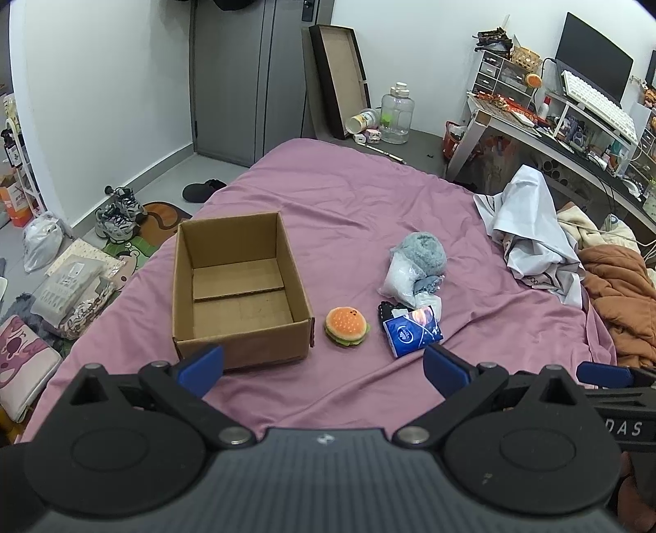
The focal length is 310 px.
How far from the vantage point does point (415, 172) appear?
0.756 meters

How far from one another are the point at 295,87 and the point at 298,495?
1468 millimetres

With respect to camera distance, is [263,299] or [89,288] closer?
[263,299]

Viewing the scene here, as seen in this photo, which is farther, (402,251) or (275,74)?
(275,74)

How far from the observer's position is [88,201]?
105.8 cm

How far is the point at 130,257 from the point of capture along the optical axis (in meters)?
1.022

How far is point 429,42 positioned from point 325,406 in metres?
1.240

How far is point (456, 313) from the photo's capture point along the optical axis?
0.438 meters

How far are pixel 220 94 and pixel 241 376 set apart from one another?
1518 millimetres

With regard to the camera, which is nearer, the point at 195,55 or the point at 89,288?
the point at 89,288

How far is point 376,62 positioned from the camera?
1.015 metres

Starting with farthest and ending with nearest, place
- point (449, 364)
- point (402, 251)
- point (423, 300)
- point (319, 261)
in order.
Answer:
point (319, 261), point (402, 251), point (423, 300), point (449, 364)

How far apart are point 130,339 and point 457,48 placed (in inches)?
51.81

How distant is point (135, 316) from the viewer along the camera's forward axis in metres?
0.381

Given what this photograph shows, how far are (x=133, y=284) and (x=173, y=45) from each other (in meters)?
1.402

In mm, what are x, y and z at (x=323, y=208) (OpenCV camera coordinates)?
(-2, -132, 606)

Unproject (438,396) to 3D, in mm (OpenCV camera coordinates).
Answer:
(150, 161, 359)

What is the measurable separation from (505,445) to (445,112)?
1294 mm

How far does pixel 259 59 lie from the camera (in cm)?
114.9

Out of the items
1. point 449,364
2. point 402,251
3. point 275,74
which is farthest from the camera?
point 275,74

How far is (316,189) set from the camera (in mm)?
650

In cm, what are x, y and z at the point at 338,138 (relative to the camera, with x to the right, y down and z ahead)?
(4.9, -45.2, 95.2)

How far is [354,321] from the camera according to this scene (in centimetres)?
40.4
